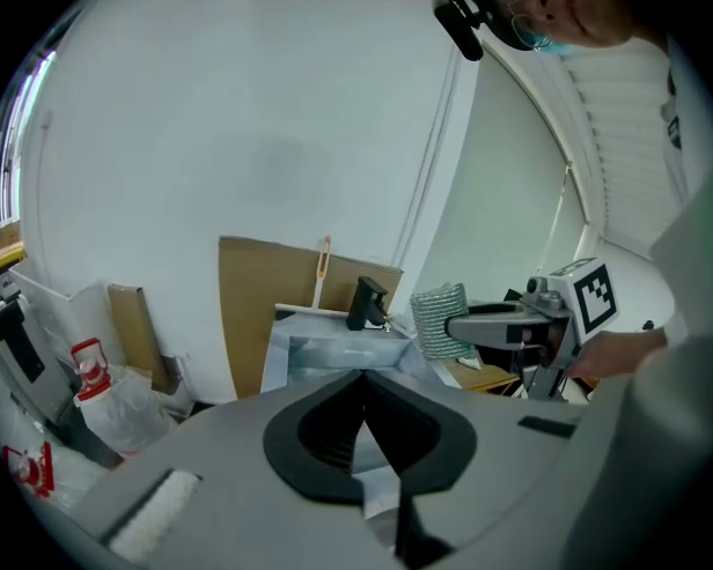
Input: Is point (219,245) less than 19 cm out from the lens? Write 1 for yes and 0 for no.
Output: 0
Input: What's the z-distance of point (431,163) from the camera? (in cm)
Output: 51.6 cm
Input: What distance is point (497,169) from the camera at? (in cm)
Output: 72.0 cm
Input: So which is further, point (222,235) or point (405,168)?
Output: point (405,168)
Input: Can you tell how far point (323,154) is from the camera? (in cm)
Output: 43.4 cm
Input: How far apart, point to point, are point (219,245) and point (431,163)? (in cm)
Output: 75.0 cm
Input: How far away does point (330,201) sit from the point where this was shot? (in cm)
Output: 49.7 cm
